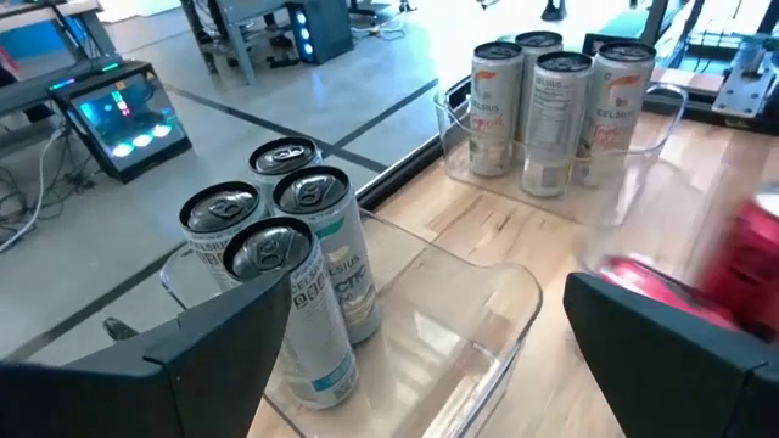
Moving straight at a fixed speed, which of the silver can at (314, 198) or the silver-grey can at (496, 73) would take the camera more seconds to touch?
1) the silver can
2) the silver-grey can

2)

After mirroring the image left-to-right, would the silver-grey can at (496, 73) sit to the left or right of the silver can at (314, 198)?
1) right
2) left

2)

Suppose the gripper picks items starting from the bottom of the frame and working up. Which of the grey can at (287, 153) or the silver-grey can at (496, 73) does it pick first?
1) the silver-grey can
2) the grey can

2)

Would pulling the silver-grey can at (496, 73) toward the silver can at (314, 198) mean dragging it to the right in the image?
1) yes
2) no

2)

